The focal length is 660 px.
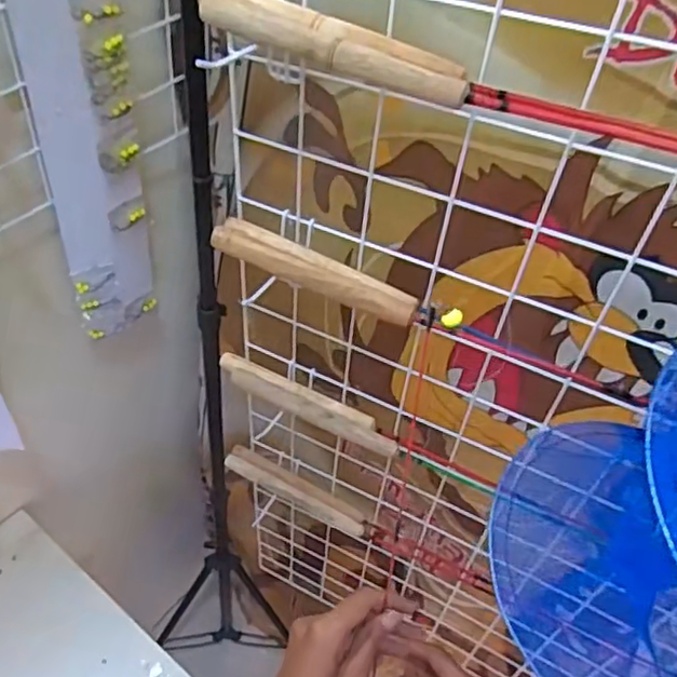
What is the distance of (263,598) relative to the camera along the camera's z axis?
1173mm

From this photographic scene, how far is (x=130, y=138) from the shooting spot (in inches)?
25.88

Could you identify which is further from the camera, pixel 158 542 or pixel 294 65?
pixel 158 542

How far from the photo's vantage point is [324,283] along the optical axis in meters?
0.534

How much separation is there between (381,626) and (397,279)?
338mm

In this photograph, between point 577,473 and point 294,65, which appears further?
point 577,473

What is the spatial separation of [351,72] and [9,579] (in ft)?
2.396

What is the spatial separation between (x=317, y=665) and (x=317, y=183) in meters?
0.484

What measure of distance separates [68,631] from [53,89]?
0.607 meters

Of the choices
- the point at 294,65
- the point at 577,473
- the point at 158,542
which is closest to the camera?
the point at 294,65

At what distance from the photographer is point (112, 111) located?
2.011ft

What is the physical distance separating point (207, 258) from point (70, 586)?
0.470 metres

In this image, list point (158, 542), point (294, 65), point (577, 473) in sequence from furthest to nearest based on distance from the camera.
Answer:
1. point (158, 542)
2. point (577, 473)
3. point (294, 65)

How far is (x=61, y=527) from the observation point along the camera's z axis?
3.010 feet

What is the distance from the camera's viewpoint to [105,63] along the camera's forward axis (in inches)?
23.12

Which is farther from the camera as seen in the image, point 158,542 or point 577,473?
point 158,542

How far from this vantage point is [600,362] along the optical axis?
0.576 metres

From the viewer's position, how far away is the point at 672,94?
462mm

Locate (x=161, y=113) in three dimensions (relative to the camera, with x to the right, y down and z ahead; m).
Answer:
(-0.191, -0.228, 0.705)

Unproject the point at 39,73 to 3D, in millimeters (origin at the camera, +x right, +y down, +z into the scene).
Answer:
(-254, -217, 556)

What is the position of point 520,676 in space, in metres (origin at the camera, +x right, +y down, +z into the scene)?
(0.245, 0.472, 0.913)

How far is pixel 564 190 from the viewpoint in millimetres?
530

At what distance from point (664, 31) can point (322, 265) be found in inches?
10.05
